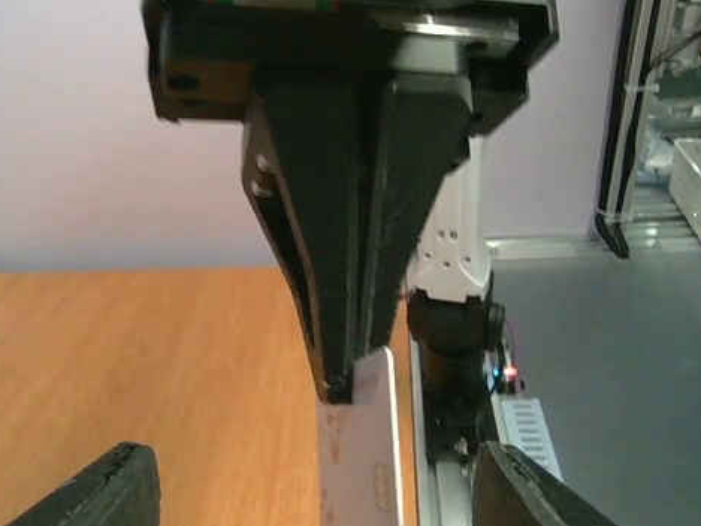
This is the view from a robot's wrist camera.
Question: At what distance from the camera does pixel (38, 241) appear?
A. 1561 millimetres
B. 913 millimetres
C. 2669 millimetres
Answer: B.

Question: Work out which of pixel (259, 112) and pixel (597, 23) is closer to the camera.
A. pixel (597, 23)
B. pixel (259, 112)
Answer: B.

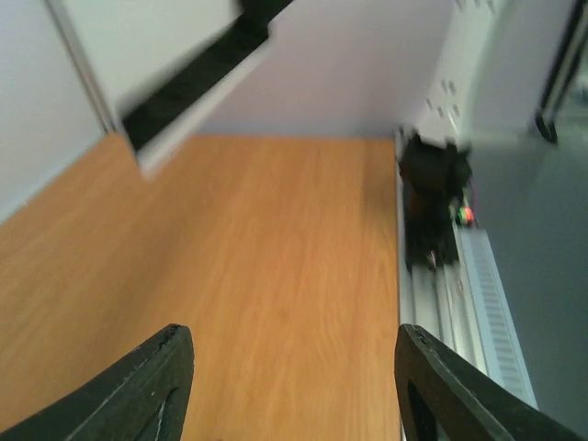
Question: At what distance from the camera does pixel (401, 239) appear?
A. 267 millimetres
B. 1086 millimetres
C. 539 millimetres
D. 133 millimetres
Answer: C.

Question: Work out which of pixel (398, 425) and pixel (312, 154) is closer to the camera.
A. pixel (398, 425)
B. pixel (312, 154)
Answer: A.

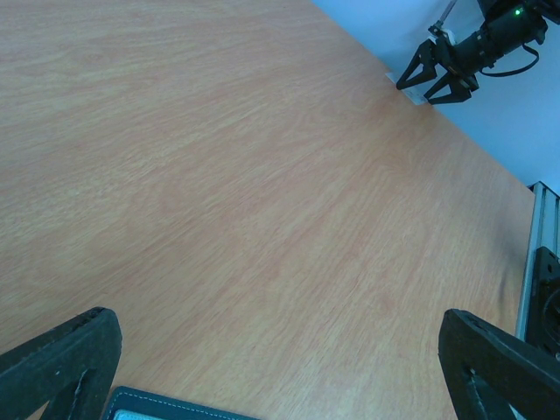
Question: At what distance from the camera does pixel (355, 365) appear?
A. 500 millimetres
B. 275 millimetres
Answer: B.

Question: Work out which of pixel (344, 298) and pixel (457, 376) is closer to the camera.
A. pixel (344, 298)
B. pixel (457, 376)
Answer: B.

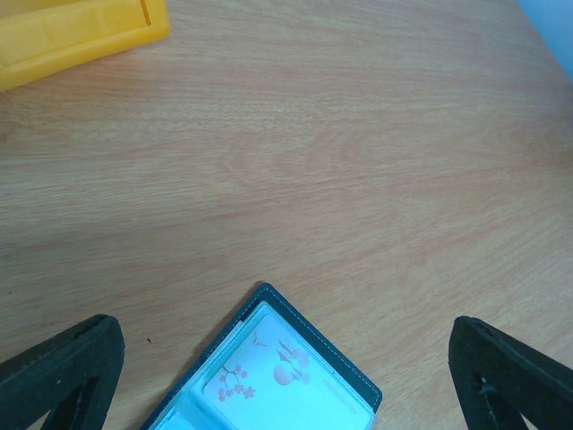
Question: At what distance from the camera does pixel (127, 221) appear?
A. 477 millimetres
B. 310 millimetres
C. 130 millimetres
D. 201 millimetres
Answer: D.

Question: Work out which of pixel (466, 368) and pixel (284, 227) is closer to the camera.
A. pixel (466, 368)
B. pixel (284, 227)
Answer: A.

